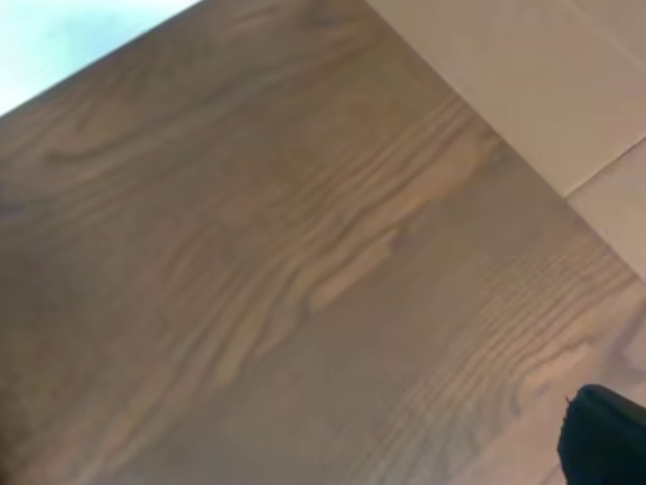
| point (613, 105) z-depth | 49.2cm |
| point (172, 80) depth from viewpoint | 58.4cm |
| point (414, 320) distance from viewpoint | 54.0cm |
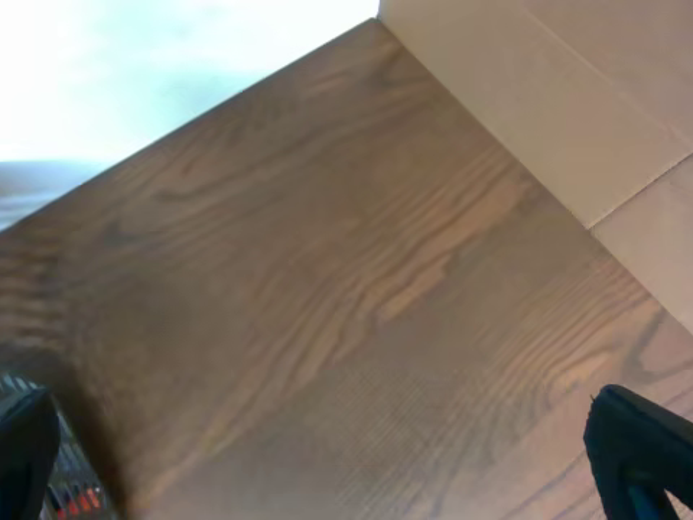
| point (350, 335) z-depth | 52.0cm |
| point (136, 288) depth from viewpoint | 52.3cm |
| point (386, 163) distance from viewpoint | 59.4cm |
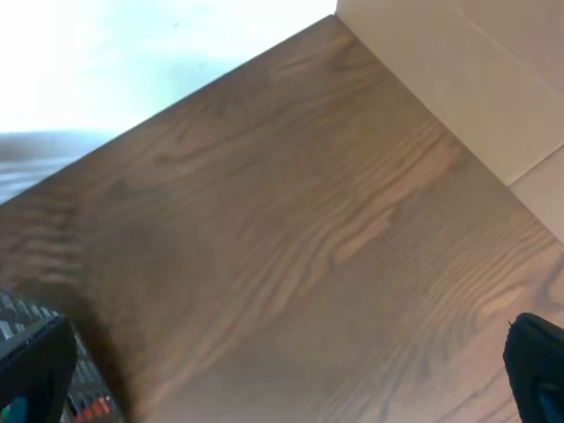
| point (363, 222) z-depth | 54.1cm |
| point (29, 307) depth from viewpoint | 39.2cm |
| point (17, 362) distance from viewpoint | 7.2cm |
